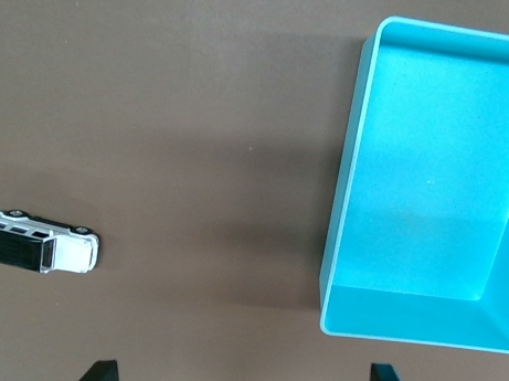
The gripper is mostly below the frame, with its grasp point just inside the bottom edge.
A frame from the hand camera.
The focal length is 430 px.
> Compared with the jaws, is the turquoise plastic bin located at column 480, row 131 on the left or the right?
Right
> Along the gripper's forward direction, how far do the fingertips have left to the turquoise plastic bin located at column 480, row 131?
13.5 inches
